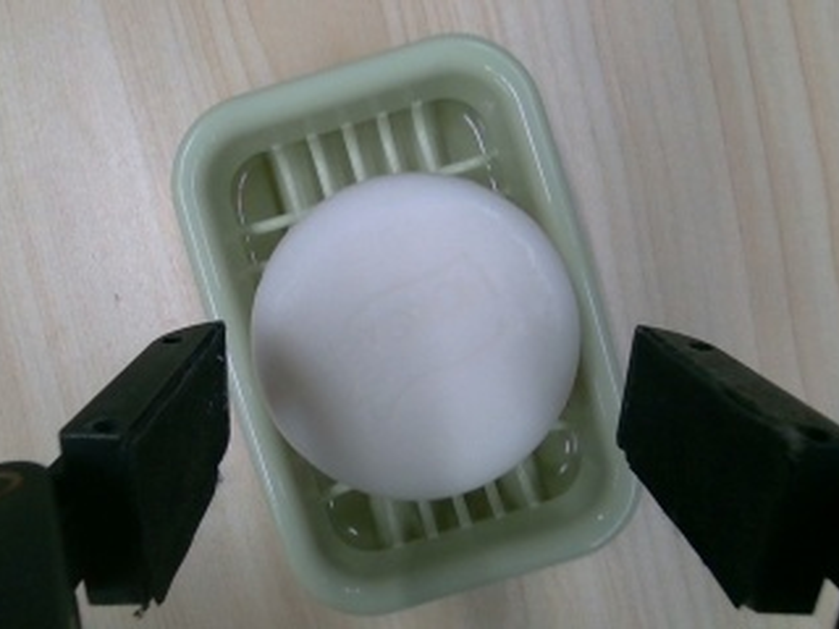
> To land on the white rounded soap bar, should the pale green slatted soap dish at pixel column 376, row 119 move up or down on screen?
down
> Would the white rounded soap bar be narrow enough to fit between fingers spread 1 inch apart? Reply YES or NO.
NO
